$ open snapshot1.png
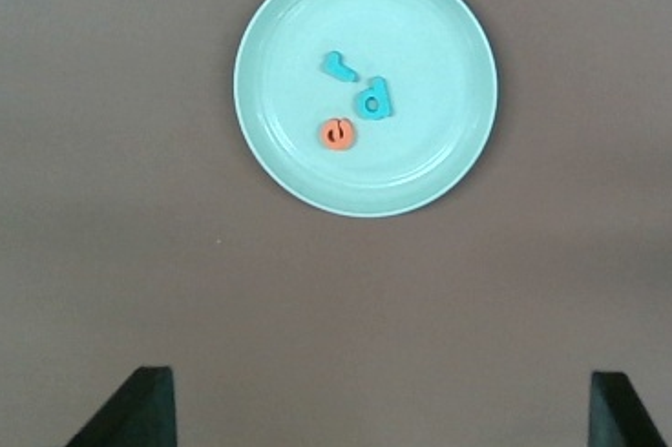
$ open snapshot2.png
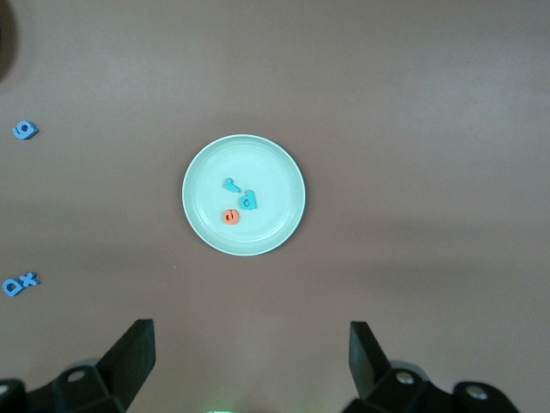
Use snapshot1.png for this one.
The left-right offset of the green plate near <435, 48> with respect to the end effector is 0.014 m right.
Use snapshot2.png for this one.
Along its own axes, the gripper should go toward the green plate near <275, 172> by 0.012 m right and 0.073 m up.
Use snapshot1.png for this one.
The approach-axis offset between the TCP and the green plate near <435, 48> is 0.392 m.
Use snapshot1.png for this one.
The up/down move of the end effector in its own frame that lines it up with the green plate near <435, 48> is 0.078 m up.
